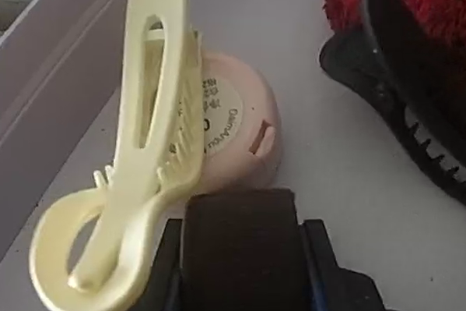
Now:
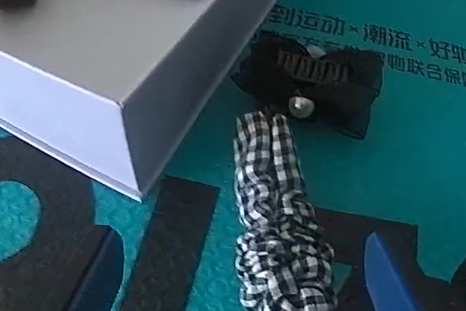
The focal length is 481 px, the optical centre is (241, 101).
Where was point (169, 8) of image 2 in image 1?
out of view
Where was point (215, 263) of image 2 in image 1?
out of view
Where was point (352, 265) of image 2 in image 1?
out of view
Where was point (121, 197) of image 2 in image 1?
out of view
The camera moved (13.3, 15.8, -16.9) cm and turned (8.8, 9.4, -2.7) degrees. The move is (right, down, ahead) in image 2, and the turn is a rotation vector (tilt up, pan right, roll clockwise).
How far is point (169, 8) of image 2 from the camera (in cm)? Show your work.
In image 1: out of view, so can't triangulate
Estimated depth ~ 30.8 cm
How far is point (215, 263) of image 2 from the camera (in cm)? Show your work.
In image 1: out of view, so can't triangulate
Estimated depth ~ 20.3 cm
